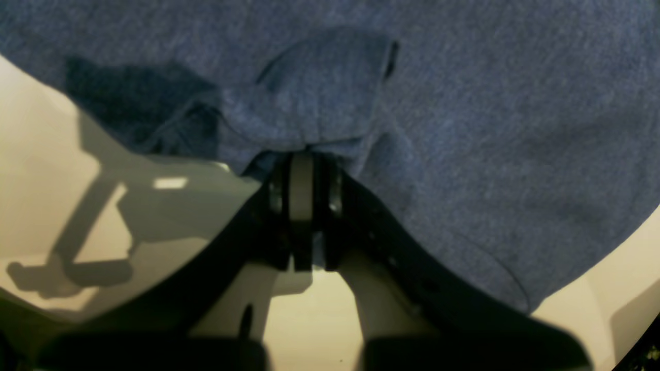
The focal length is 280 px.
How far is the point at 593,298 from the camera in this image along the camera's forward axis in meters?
0.237

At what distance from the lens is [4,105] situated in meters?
0.088

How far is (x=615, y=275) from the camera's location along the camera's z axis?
0.760 feet

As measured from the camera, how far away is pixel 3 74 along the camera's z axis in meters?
0.084

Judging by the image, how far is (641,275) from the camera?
9.62 inches

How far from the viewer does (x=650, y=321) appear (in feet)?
0.976

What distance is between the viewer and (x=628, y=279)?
24.0cm

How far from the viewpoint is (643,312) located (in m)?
0.282
